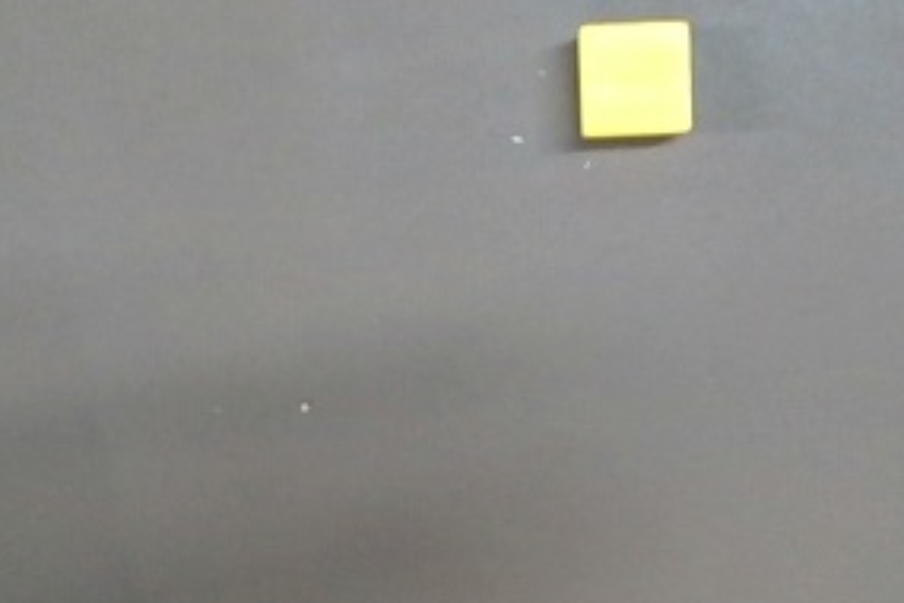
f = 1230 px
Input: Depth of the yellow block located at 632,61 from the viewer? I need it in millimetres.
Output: 557 millimetres
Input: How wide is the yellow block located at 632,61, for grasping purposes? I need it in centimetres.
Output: 4.9 centimetres
